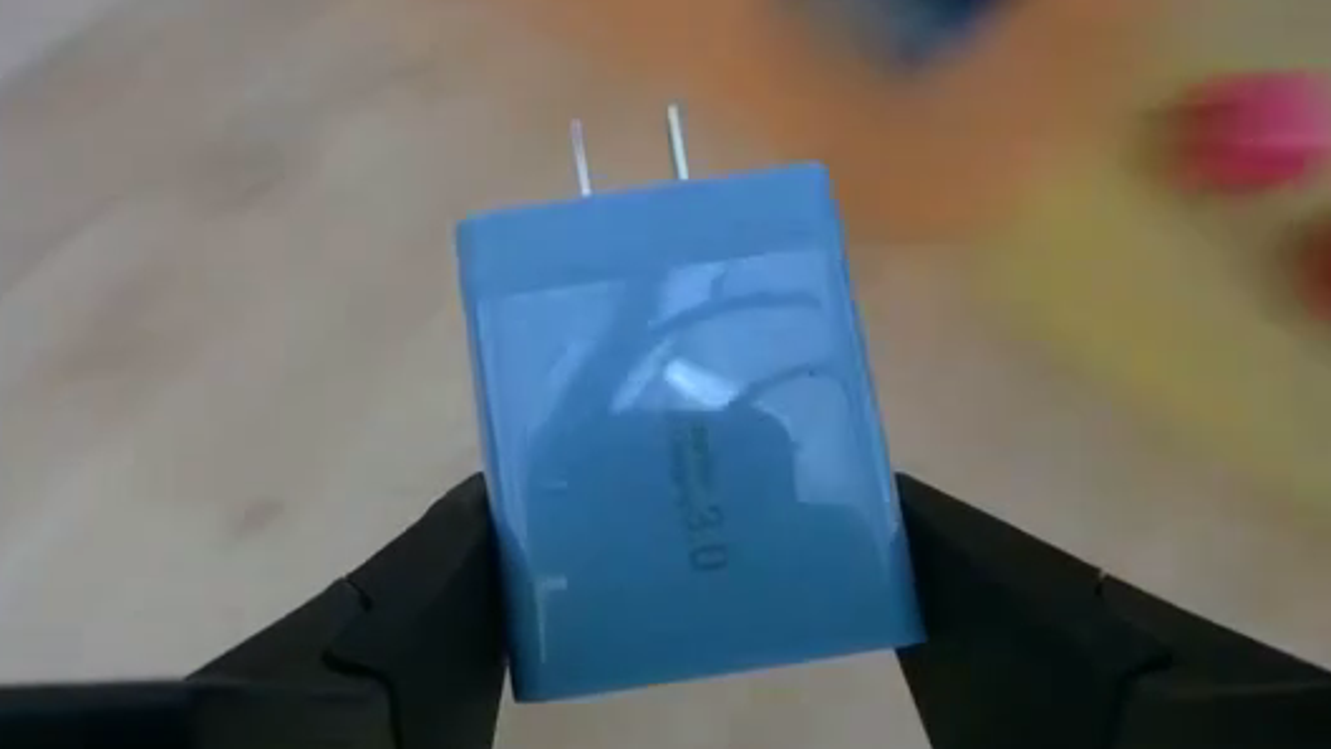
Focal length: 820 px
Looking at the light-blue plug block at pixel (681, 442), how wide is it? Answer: Close to 44 millimeters.
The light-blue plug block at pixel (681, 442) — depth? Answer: It's about 90 millimeters away.
